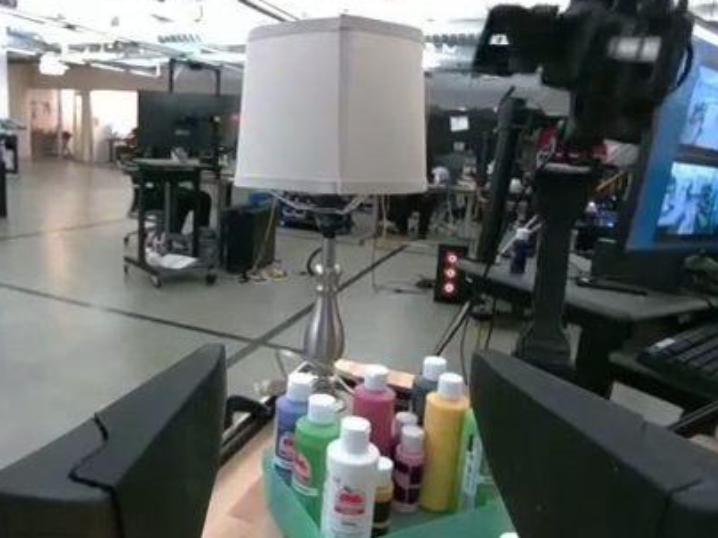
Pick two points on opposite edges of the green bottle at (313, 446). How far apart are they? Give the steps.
Real size: about 11.0 cm
Opposite edges: (301, 503), (325, 394)
Size in the image = sqrt((325 - 301)^2 + (503 - 394)^2) = 112 px
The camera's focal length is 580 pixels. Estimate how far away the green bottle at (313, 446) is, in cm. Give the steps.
Depth = focal length * real size / size in the image = 580 * 11.0 / 112 = 57.0 cm
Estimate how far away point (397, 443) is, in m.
0.63
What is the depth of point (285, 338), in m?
2.95
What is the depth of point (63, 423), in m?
2.10
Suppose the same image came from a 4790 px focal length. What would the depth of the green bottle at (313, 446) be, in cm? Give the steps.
Depth = focal length * real size / size in the image = 4790 * 11.0 / 112 = 470.4 cm
